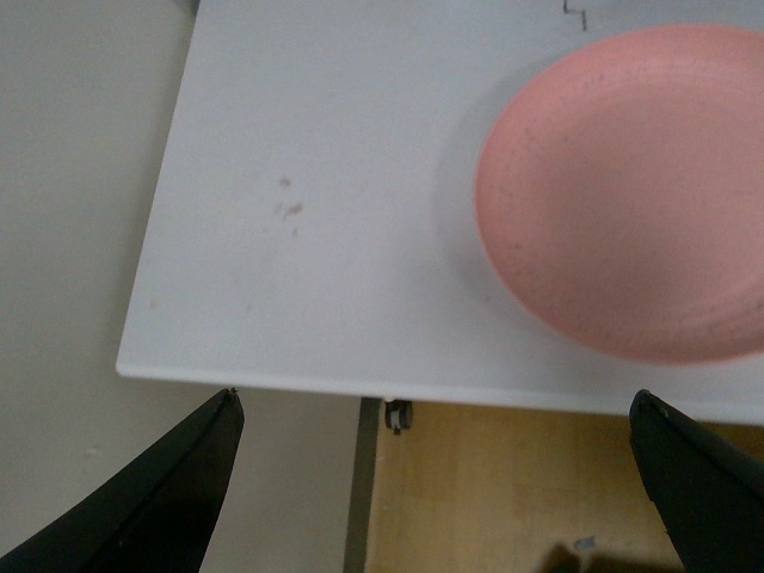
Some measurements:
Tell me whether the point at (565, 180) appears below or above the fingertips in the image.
above
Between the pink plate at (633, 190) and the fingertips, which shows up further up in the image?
the pink plate at (633, 190)
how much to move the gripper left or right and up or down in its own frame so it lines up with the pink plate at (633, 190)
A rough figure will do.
159 millimeters right and 29 millimeters down
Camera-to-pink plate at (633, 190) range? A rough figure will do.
315 millimeters
